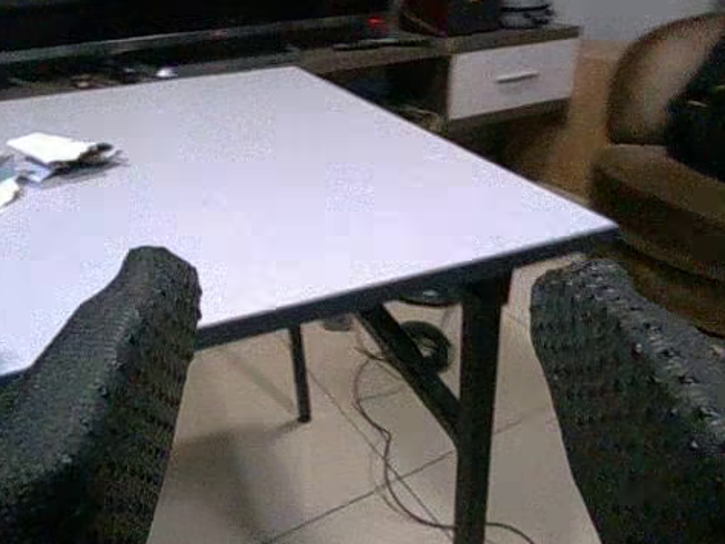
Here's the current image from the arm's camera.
depth order pixel (581, 437) vs pixel (505, 175) - farther: Pixel (505, 175)
viewer distance to pixel (564, 209): 491 mm
farther target (pixel (298, 431), pixel (615, 509)): Pixel (298, 431)
range pixel (244, 321) to pixel (564, 209): 269 mm
pixel (446, 252) camera depth: 432 mm
dist pixel (298, 431) to pixel (505, 175): 831 mm
